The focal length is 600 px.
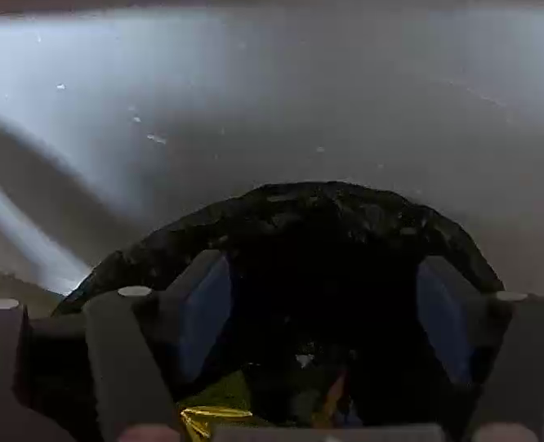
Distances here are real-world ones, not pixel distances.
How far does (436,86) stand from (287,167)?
12.0 centimetres

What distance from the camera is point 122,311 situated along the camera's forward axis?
9.4 centimetres

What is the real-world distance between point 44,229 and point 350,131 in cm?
42.4

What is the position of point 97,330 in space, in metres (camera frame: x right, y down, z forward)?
(-0.026, 0.017, 0.087)

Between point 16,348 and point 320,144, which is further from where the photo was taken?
point 320,144

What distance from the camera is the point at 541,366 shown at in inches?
2.86

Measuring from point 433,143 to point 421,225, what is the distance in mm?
56

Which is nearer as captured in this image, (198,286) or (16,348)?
(16,348)

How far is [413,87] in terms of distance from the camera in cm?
27.0

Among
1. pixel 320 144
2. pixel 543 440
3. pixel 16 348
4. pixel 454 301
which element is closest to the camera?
pixel 543 440

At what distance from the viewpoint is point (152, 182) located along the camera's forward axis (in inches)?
17.12

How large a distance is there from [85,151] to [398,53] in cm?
26.6

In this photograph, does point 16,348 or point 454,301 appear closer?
point 16,348

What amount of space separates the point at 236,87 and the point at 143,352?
0.817 ft

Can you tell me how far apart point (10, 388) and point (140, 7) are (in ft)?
0.83

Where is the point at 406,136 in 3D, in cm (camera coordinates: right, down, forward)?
(6.8, -4.2, 30.0)

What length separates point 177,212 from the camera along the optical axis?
18.17 inches

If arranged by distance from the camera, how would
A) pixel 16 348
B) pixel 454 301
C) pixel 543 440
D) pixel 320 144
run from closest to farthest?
pixel 543 440 → pixel 16 348 → pixel 454 301 → pixel 320 144

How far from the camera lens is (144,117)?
0.37 m

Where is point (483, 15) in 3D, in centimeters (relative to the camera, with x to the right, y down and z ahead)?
(8.4, -8.1, 22.3)

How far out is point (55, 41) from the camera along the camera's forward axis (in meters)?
0.34

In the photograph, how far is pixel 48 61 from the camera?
0.36 m

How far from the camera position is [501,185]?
1.003 ft
